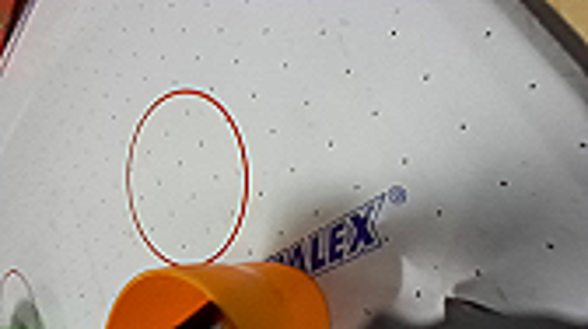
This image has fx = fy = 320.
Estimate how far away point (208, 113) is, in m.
0.21
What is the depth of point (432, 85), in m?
0.13
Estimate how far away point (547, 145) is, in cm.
11.2
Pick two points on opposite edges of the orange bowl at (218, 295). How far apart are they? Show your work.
True span ≈ 9.1 cm
Endpoints: (120, 295), (323, 295)
Apparent span = 323 − 120 = 203 px
